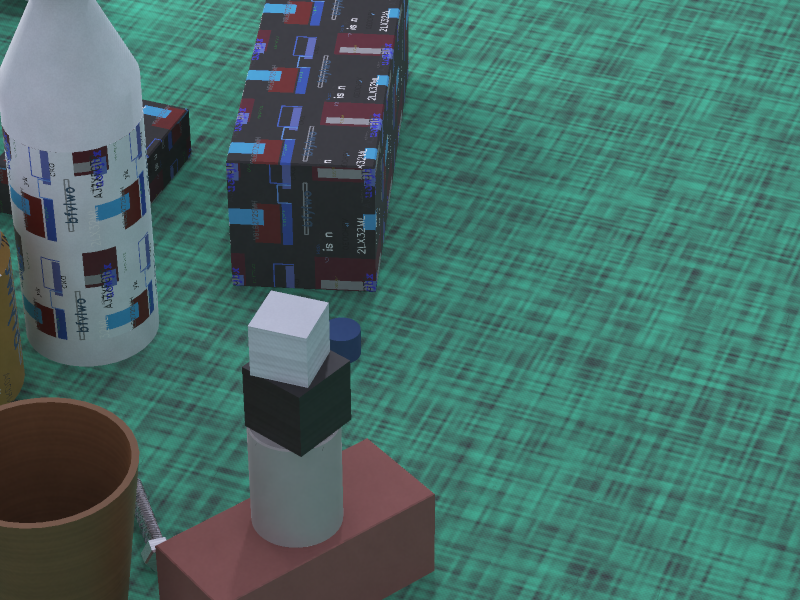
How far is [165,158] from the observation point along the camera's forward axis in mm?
1262

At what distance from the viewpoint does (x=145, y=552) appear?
1.04 metres

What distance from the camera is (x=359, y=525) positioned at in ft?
3.28

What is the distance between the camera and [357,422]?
1.12 m

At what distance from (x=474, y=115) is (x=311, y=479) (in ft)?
1.31

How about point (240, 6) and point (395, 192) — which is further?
point (240, 6)

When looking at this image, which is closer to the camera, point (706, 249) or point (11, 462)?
point (11, 462)

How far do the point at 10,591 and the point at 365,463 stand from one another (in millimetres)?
161

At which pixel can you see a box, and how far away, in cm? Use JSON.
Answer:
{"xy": [317, 144], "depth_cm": 117.0}

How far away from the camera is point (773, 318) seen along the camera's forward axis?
1.18 meters

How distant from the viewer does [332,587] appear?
3.290ft

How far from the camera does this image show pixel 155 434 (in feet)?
3.66

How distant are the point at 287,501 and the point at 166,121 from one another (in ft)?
1.13

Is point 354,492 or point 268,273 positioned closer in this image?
point 354,492

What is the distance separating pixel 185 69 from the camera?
1362mm

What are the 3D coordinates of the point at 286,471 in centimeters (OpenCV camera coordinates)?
(-4.4, 6.7, 96.5)

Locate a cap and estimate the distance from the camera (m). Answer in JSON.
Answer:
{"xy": [345, 338], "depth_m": 1.147}

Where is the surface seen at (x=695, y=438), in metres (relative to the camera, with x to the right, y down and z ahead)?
(0.132, 0.062, 1.111)

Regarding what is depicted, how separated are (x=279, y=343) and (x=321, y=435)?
0.155ft
